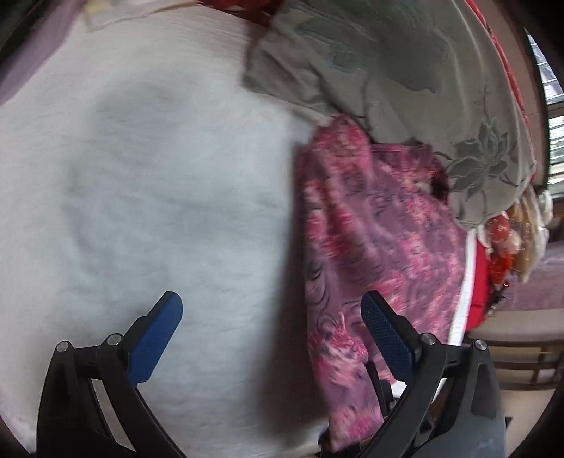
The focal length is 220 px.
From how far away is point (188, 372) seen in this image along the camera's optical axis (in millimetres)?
126

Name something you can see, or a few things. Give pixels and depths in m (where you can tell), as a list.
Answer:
- grey flower-patterned cushion [405, 81]
- white quilted bedspread [148, 197]: 0.132 m

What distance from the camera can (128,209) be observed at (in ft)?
0.41

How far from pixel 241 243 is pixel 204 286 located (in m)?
0.04

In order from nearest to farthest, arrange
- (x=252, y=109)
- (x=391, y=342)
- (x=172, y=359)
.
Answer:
(x=391, y=342), (x=172, y=359), (x=252, y=109)

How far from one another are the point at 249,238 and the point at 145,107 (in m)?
0.14

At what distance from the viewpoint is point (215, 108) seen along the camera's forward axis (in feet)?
0.53

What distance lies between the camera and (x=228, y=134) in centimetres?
16.4

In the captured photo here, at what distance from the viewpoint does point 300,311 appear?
17.2cm

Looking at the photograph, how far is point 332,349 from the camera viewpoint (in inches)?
5.12

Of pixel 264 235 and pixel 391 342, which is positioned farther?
pixel 264 235

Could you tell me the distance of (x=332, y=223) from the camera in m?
0.17

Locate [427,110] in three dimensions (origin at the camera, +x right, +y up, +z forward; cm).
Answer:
(16.2, 13.1, 16.2)

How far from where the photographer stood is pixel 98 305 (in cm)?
10.6

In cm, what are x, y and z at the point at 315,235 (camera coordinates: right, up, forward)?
(3.0, -0.2, 16.4)

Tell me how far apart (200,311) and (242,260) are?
0.157 feet

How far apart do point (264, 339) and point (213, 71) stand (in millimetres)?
249

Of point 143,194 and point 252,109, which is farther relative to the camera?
point 252,109
